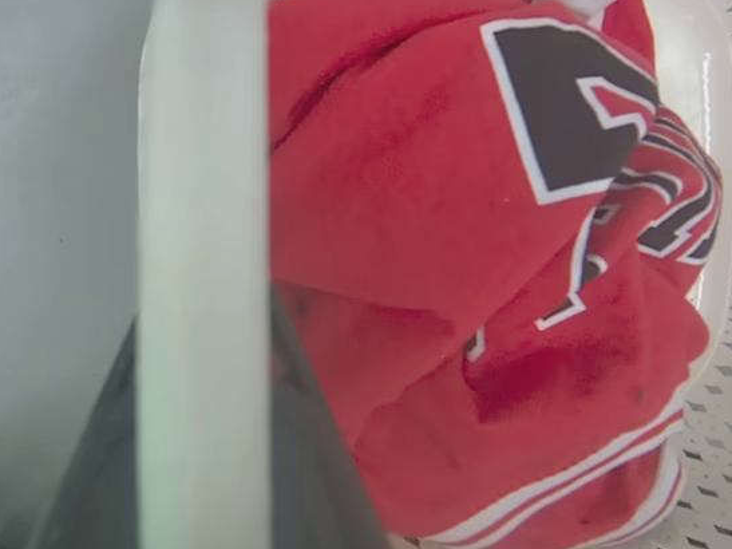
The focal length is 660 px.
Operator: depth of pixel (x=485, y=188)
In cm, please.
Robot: Roughly 16.5 centimetres.
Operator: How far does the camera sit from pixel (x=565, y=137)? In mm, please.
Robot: Roughly 172 millimetres.
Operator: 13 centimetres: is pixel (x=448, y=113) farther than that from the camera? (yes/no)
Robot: Yes.
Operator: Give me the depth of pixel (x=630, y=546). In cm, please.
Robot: Roughly 27.5 centimetres.
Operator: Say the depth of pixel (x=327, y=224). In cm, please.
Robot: Roughly 16.5 centimetres.
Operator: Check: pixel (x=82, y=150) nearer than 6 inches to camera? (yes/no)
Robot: No.
